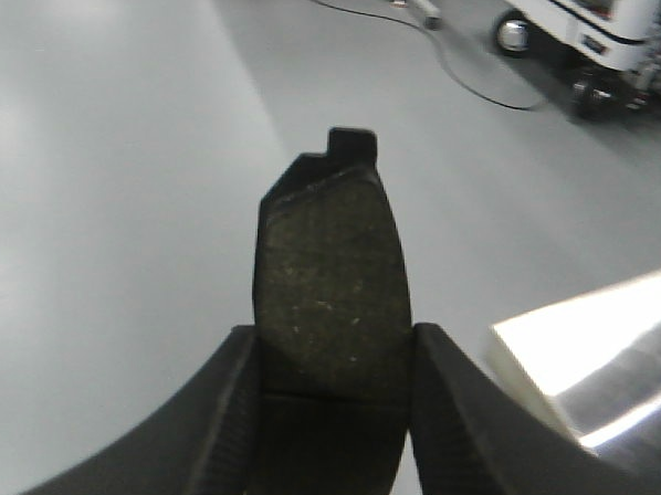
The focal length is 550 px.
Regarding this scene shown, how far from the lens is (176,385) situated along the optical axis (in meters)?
1.20

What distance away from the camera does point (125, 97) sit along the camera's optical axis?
1962mm

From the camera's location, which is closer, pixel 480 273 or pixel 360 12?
pixel 480 273

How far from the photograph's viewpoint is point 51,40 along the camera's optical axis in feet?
7.30

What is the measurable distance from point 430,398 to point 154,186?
1638mm

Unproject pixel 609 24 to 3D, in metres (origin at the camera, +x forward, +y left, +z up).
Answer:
(1.778, -0.917, 0.734)

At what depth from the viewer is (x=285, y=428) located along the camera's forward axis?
125mm

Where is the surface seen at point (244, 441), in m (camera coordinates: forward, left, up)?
(0.105, 0.016, -0.037)

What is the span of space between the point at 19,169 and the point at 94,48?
78.6 centimetres

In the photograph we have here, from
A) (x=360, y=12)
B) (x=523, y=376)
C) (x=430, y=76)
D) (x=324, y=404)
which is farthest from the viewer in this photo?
(x=360, y=12)

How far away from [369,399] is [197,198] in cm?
154.9

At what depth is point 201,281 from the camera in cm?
139.5

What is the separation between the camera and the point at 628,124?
1.99m

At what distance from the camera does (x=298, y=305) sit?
0.13m

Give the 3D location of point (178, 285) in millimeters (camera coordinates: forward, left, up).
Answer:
(1384, 381, -96)

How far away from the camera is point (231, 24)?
7.929 ft

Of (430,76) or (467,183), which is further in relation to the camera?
(430,76)

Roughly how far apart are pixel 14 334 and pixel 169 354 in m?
0.36

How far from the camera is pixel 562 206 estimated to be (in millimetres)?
1658

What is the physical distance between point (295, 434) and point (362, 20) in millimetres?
2631

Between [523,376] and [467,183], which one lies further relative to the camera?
[467,183]

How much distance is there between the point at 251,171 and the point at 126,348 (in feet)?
2.24

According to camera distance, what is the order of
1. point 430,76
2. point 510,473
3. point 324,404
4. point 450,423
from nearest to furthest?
point 510,473
point 450,423
point 324,404
point 430,76
